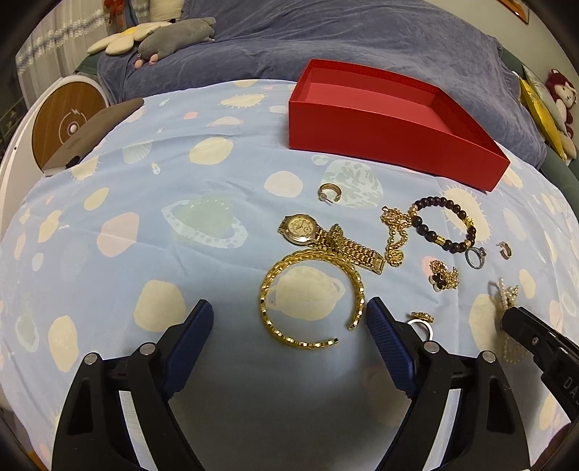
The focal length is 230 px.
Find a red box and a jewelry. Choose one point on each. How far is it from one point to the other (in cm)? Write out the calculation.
Red box: pixel (353, 110), depth ≈ 15.3 cm
Jewelry: pixel (300, 229), depth ≈ 14.4 cm
Difference across the image ≈ 10.7 cm
Depth difference = 15.3 - 14.4 = 0.9 cm
Distance = √(difference across the image² + depth difference²) = √(10.7² + 0.9²) = 10.7 cm
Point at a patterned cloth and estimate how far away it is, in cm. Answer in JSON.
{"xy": [172, 215], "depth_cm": 15.1}
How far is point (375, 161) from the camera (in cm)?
19.2
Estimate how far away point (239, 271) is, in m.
0.129
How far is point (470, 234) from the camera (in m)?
0.148
